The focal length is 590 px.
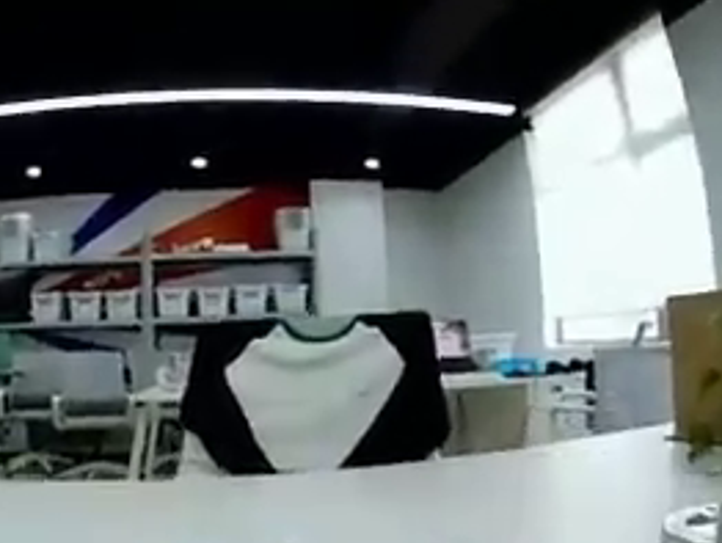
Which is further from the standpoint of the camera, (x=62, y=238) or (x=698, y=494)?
(x=62, y=238)

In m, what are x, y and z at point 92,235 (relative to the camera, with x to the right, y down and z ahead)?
(-2.392, -0.363, 4.814)

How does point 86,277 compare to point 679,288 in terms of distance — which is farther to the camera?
point 86,277

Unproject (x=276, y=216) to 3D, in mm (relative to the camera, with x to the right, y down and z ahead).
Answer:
(-743, -498, 5151)

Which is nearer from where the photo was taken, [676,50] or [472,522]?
[472,522]

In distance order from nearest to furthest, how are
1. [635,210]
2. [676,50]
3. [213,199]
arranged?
1. [676,50]
2. [635,210]
3. [213,199]

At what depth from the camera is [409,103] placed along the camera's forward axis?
3871 mm

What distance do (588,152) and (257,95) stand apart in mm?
2223

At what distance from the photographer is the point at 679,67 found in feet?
8.78

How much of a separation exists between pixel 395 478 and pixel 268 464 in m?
0.25

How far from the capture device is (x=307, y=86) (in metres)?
4.12

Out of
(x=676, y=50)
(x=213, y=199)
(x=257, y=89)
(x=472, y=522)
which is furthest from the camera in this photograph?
(x=213, y=199)

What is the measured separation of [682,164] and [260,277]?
3521 millimetres

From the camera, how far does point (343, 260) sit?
5189mm

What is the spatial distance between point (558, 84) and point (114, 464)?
424.5cm

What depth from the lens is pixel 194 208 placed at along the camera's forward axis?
201.41 inches

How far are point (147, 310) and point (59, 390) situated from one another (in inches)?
40.36

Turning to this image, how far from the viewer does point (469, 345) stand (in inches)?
130.24

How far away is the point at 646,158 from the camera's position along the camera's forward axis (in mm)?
3106

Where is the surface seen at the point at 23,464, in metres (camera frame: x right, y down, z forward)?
(-2.529, 1.449, 3.672)

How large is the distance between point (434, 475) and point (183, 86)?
12.474ft

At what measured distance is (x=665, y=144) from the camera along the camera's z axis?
9.608 ft

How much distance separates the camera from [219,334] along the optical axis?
1.07 metres
